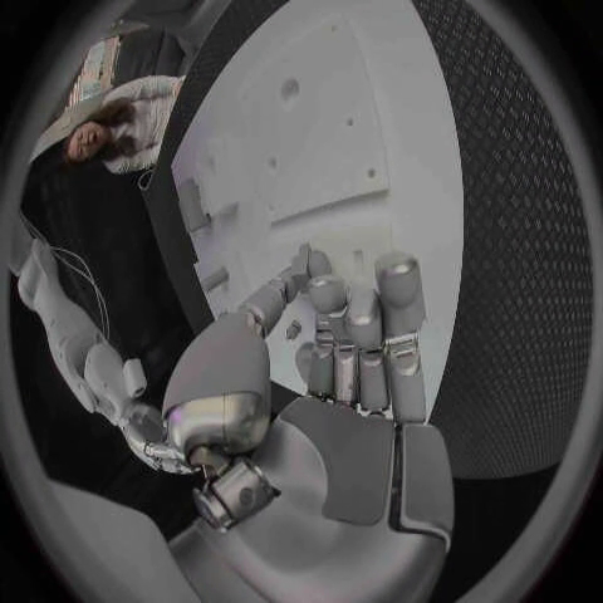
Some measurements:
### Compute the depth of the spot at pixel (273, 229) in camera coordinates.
The depth is 166 millimetres.

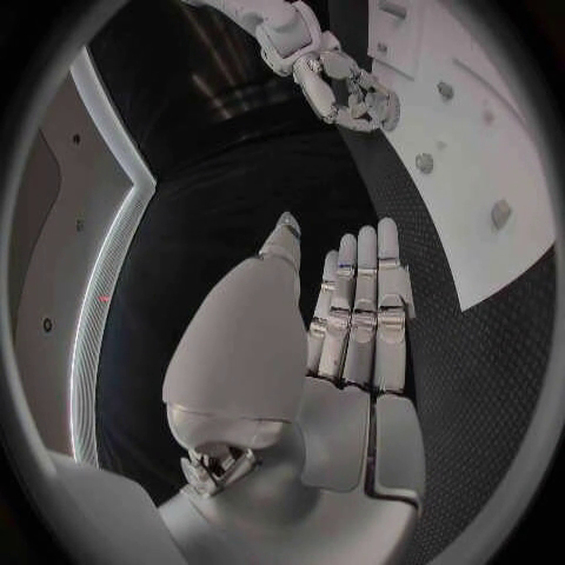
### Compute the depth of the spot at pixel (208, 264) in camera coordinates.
The depth is 858 millimetres.

